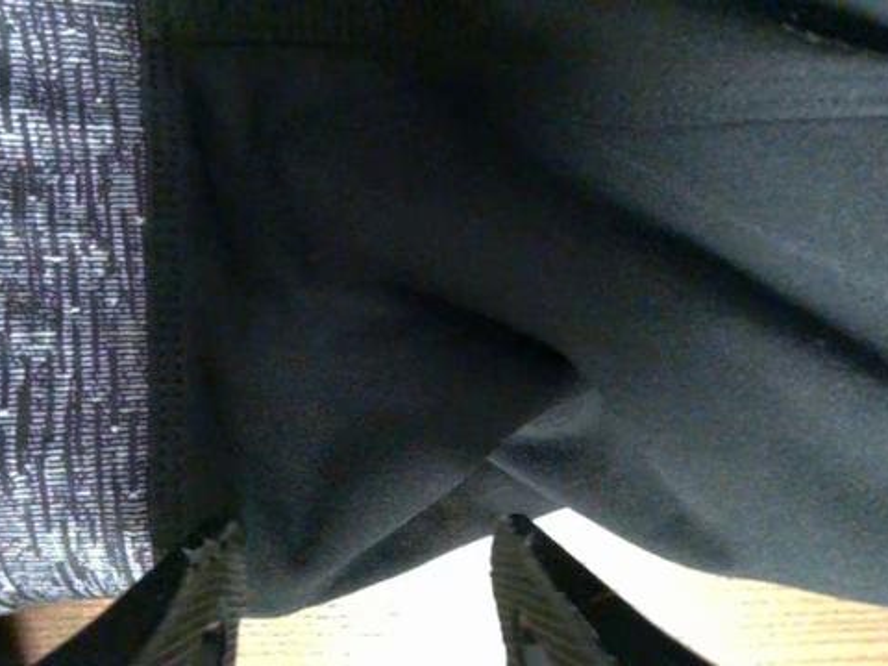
<question>Q: in the tool frame, how should the end effector translate to align with the grey waistband near (15, 315)? (in meters)</question>
<answer>Left 0.056 m; up 0.033 m</answer>
<question>What's the approach distance from the fingertips to the grey waistband near (15, 315)? (in meters)</question>
<answer>0.016 m</answer>
